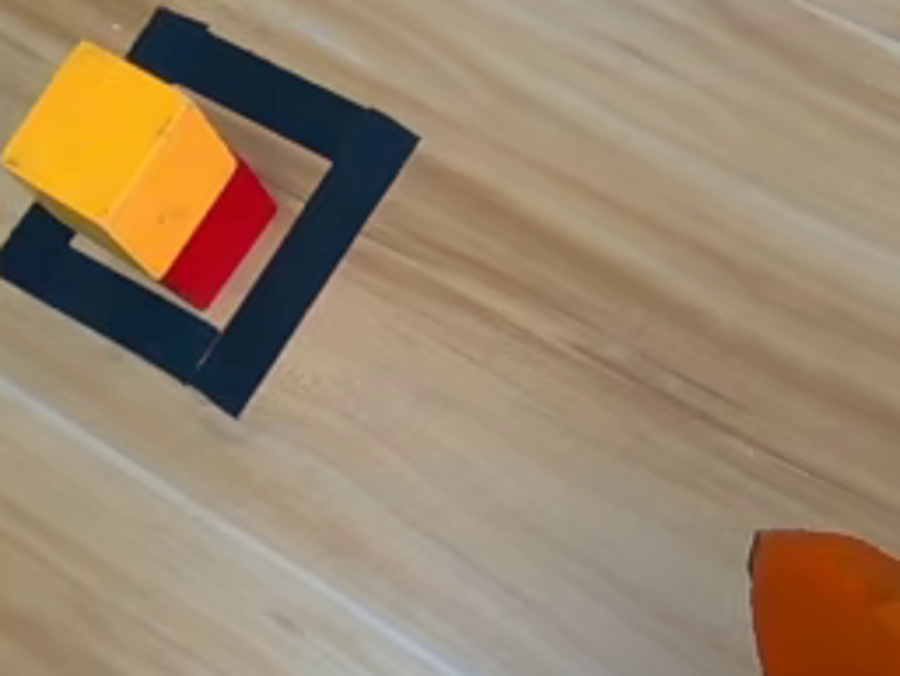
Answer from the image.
In this image, the depth of the yellow cube is roughly 35.1 centimeters.
To fit around the yellow cube, the fingers should spread 5.2 centimeters.
